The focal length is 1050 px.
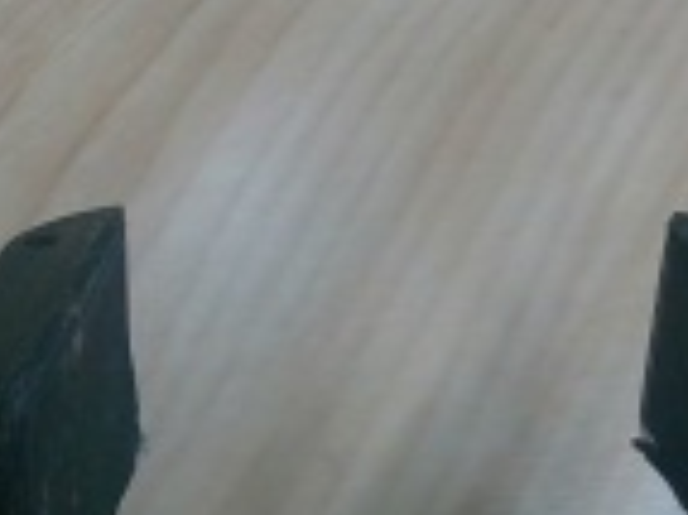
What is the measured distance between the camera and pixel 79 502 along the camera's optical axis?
0.08m

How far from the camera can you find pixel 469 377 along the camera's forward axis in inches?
5.45

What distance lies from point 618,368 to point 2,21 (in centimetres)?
10.7

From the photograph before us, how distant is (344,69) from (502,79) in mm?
25

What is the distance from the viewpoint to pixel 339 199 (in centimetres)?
15.1

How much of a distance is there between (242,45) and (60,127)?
3.2cm

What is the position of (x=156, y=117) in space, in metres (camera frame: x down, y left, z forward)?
(-0.021, 0.028, 0.156)

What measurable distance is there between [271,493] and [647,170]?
2.93 inches

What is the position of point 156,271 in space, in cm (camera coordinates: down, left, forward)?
(0.2, 2.6, 14.3)

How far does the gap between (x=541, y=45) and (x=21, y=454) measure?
0.399ft

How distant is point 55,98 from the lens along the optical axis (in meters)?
0.16

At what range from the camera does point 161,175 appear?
0.15 metres

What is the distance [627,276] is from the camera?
0.15 meters

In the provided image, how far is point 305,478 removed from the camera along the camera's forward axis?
13.0cm

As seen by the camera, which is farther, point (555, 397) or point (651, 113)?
point (651, 113)

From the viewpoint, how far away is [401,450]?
0.435 feet

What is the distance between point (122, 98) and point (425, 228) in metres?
0.05

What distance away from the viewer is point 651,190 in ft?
0.51

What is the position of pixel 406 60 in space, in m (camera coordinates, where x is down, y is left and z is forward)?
(-0.031, -0.010, 0.165)
